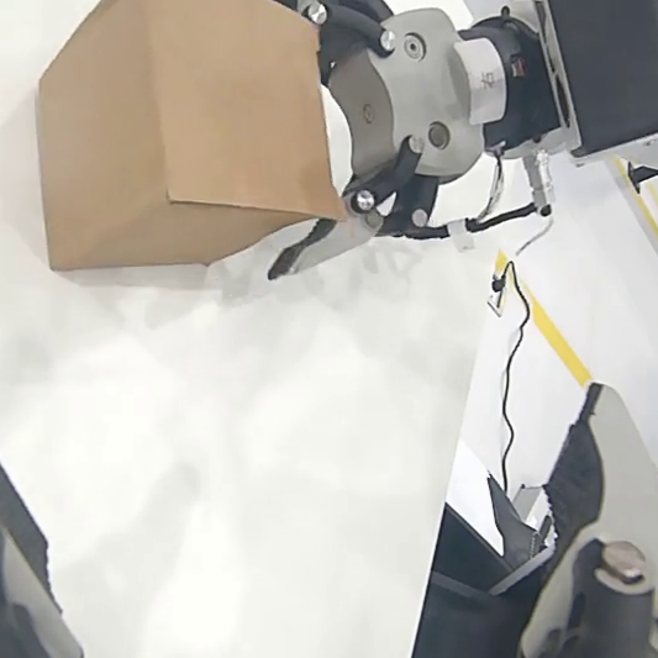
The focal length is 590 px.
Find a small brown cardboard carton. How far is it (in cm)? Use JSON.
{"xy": [179, 122], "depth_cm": 17.6}
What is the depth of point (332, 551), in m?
0.302
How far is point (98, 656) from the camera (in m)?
0.208
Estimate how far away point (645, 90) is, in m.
0.175
